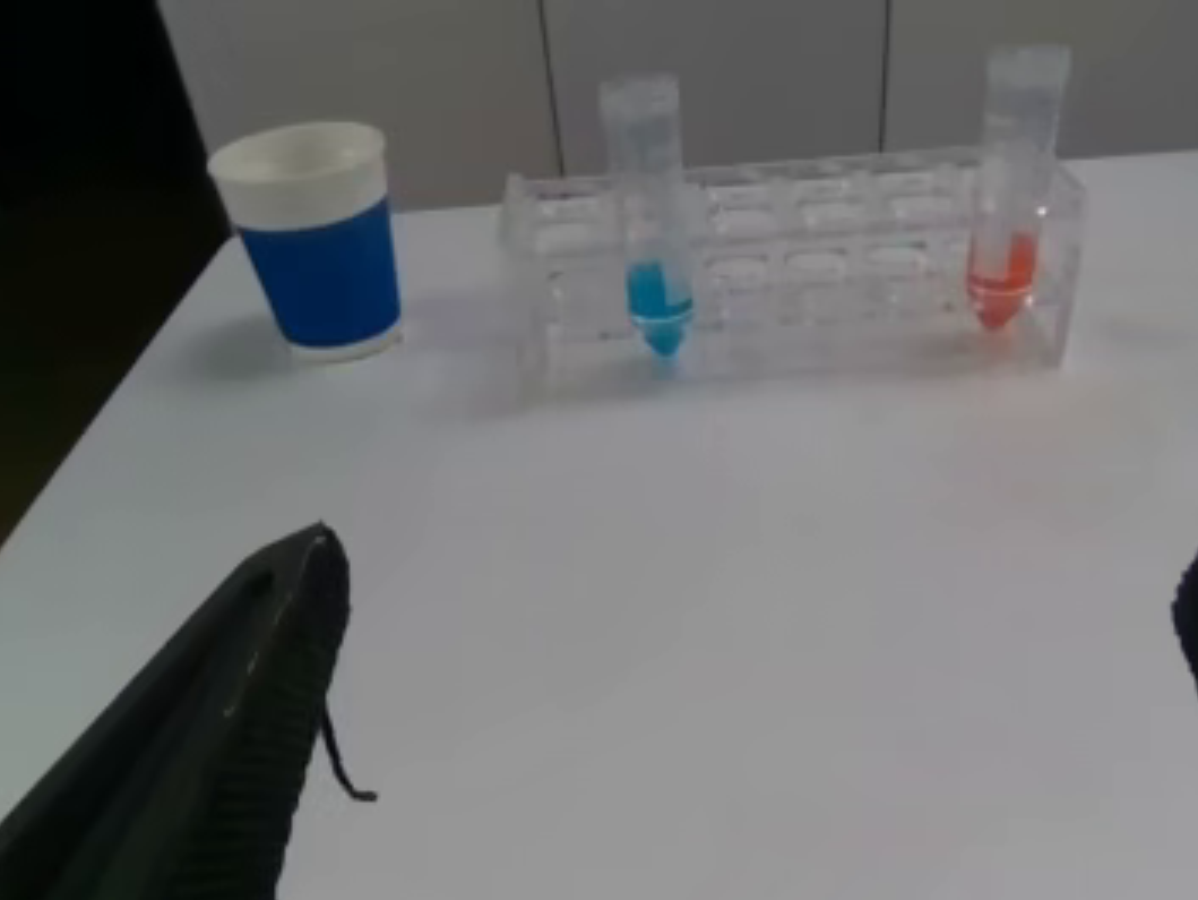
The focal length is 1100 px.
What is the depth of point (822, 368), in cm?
48.2
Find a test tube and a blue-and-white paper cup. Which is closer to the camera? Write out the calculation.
Test tube: pixel (636, 96), depth: about 43.6 cm
Blue-and-white paper cup: pixel (320, 253), depth: about 48.6 cm
Depths: 43.6 < 48.6
Closer to the camera: test tube
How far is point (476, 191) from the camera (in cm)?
133.9
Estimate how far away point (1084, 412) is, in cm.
44.6
